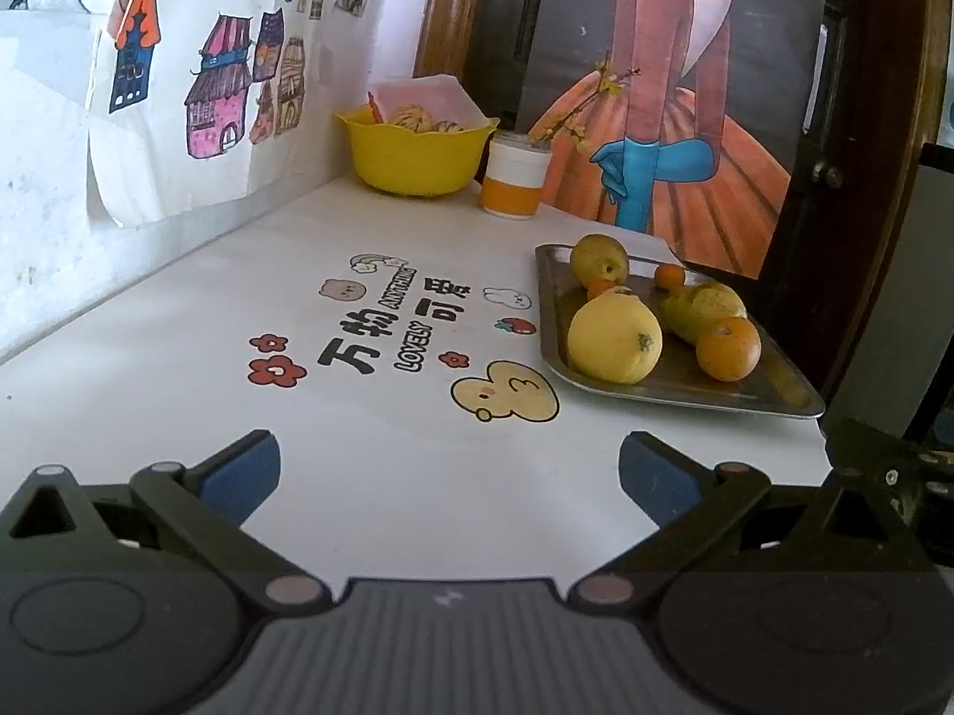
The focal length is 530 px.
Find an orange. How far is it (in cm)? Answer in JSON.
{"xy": [730, 347], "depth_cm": 32.2}
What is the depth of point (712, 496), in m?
0.079
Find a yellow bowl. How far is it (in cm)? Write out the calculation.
Location: (395, 160)
Endpoints: (351, 147), (479, 161)
Size in the image = sqrt((479 - 351)^2 + (161 - 147)^2) = 129 px
True size: about 16.5 cm
Depth = focal length * true size / size in the image = 530 * 16.5 / 129 = 67.8 cm
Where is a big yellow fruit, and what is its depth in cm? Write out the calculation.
Location: (614, 334)
Endpoints: (581, 308), (647, 374)
Size in the image = sqrt((647 - 581)^2 + (374 - 308)^2) = 93 px
True size: about 5.4 cm
Depth = focal length * true size / size in the image = 530 * 5.4 / 93 = 30.8 cm
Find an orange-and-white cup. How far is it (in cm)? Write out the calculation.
Location: (518, 163)
Endpoints: (487, 170), (544, 182)
Size in the image = sqrt((544 - 487)^2 + (182 - 170)^2) = 58 px
True size: about 7.6 cm
Depth = focal length * true size / size in the image = 530 * 7.6 / 58 = 69.4 cm
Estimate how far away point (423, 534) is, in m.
0.185
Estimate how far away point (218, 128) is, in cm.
36.7
